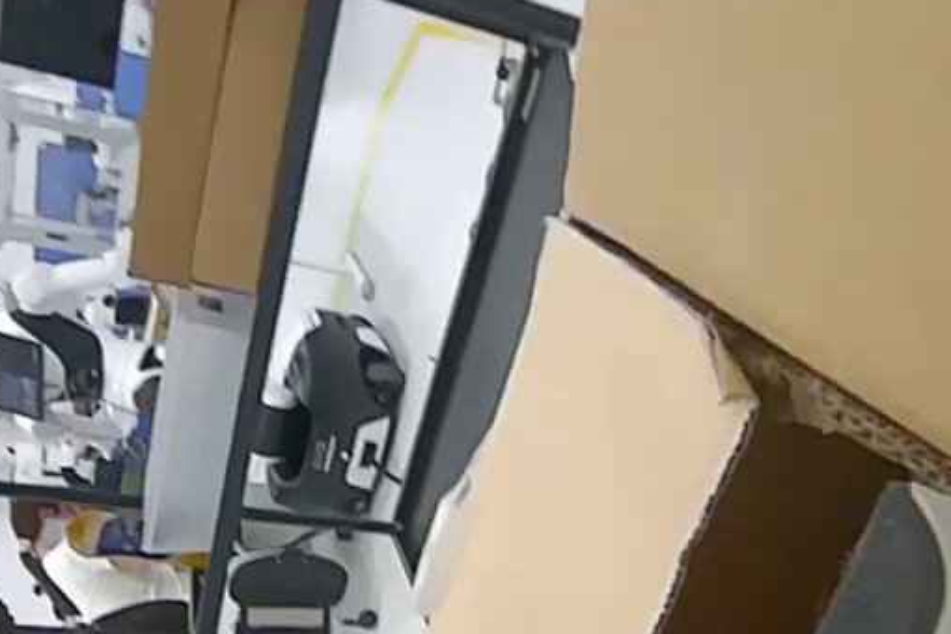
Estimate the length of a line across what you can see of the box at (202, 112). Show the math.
Actual size ≈ 12.6 cm
Endpoints: (146, 106), (285, 121)
Apparent size = √((285 - 146)² + (121 - 106)²) = 140 px
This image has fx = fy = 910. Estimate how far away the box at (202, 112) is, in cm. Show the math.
Distance from the camera = focal length × actual size / apparent size = 910 × 12.6 / 140 = 81.9 cm
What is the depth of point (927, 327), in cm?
12.5
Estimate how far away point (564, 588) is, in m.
0.217
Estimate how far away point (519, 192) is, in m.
1.186
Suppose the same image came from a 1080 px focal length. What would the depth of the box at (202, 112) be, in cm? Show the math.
Distance from the camera = focal length × actual size / apparent size = 1080 × 12.6 / 140 = 97.2 cm
